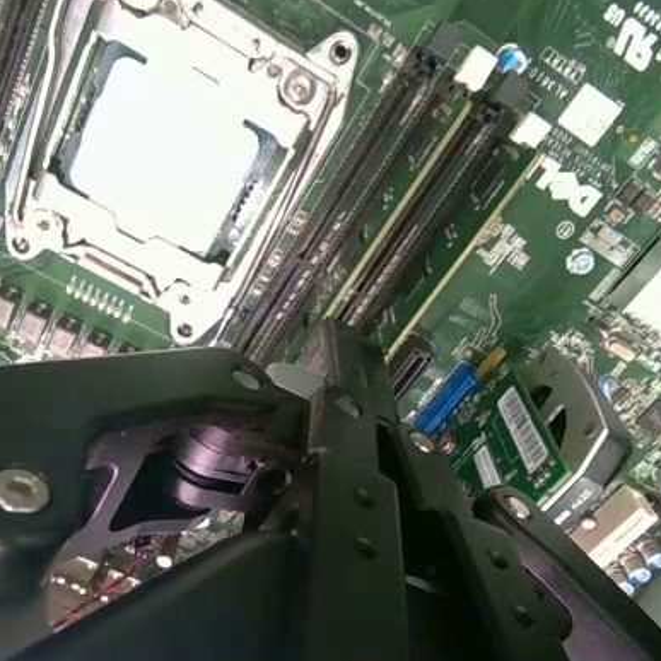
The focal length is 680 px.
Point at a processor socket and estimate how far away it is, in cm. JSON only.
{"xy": [180, 128], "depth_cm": 18.1}
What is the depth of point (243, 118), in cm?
18.0
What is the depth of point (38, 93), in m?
0.18
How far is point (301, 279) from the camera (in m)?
0.21
